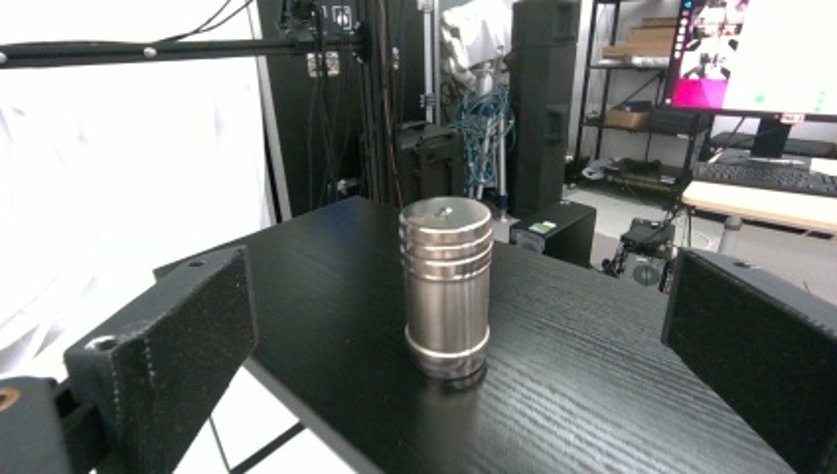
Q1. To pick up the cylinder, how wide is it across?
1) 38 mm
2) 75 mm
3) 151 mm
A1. 1

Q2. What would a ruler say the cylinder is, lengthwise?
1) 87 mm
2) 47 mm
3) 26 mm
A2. 1

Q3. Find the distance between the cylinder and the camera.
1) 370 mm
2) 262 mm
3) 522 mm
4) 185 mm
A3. 4

